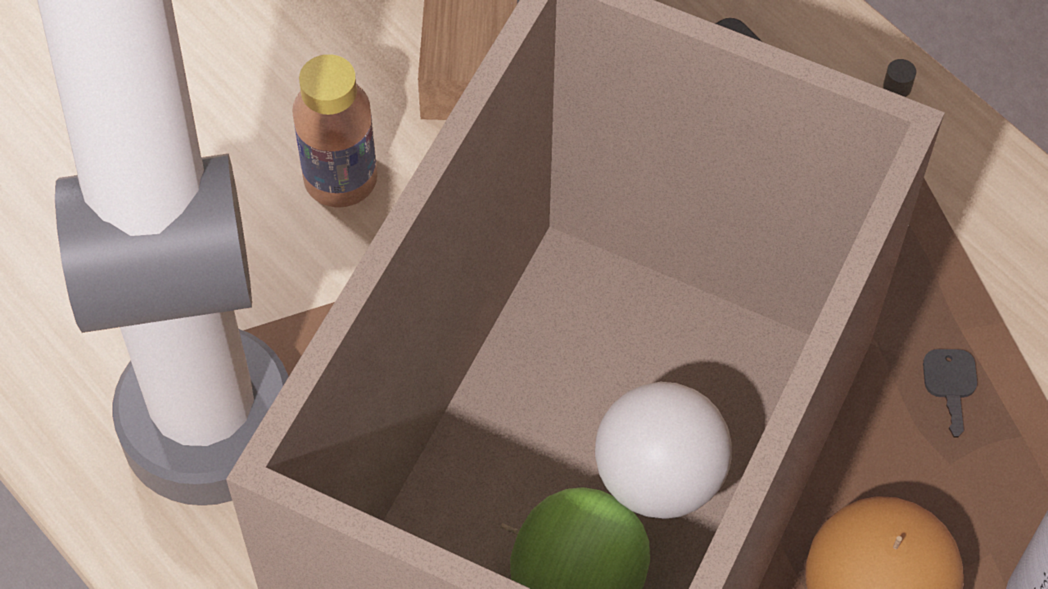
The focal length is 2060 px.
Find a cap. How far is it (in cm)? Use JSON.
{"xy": [900, 77], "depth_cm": 119.1}
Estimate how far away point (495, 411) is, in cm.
109.5
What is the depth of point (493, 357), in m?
1.111
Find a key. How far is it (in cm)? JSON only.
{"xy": [950, 381], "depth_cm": 110.5}
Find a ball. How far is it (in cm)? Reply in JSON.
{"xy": [663, 450], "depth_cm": 97.6}
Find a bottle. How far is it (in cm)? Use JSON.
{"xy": [334, 132], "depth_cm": 110.3}
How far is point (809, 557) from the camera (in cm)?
101.3
